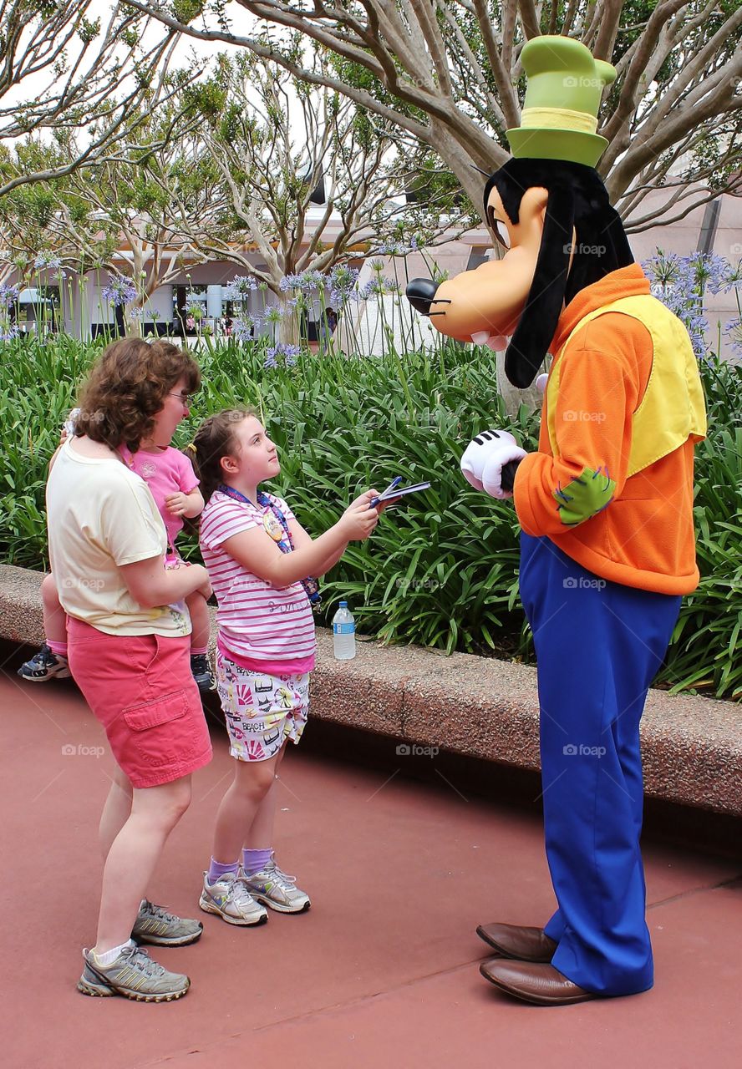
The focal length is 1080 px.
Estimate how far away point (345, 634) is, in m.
4.336
